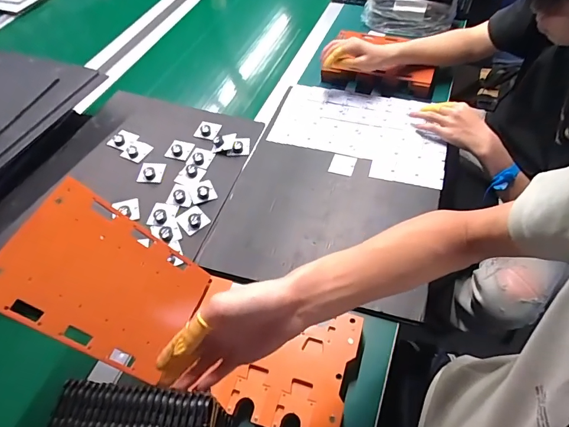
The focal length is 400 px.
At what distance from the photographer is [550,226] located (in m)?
0.342

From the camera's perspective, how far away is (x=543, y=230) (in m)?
0.349

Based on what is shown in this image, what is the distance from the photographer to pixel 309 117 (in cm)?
82.1

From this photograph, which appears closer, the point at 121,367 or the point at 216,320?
the point at 216,320

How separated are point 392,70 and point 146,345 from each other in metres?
0.691

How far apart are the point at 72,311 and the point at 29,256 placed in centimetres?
7.6

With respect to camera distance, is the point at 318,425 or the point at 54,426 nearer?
the point at 54,426

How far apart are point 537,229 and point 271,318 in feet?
0.847

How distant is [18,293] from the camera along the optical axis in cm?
43.6

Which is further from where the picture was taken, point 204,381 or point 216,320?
point 204,381

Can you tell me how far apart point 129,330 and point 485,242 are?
1.428ft

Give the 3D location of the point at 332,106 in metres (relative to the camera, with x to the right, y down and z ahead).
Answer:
(0.103, -0.229, 0.835)

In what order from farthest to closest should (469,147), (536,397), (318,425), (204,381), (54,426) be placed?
(469,147), (318,425), (204,381), (54,426), (536,397)

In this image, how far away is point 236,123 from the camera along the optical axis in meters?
0.853

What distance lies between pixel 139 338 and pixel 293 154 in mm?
426

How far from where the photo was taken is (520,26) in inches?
27.59

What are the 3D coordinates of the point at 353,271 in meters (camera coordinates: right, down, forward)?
(0.069, 0.057, 0.397)

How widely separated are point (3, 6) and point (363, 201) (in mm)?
1259

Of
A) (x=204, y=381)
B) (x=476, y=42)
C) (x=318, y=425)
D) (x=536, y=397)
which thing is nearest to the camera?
(x=536, y=397)

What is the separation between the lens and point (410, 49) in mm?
791

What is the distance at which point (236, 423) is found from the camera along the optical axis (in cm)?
50.5

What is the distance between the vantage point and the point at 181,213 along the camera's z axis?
0.709 m

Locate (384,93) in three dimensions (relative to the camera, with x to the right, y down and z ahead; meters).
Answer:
(0.215, -0.259, 0.831)
